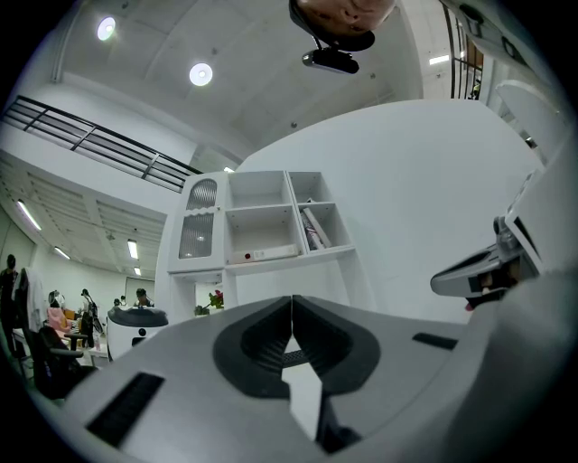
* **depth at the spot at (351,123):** 1236 mm
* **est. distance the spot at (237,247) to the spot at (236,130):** 4686 mm
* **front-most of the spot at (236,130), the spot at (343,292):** the spot at (343,292)
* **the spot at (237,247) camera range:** 866 mm
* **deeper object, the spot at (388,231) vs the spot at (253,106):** the spot at (253,106)
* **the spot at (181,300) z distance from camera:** 525 mm
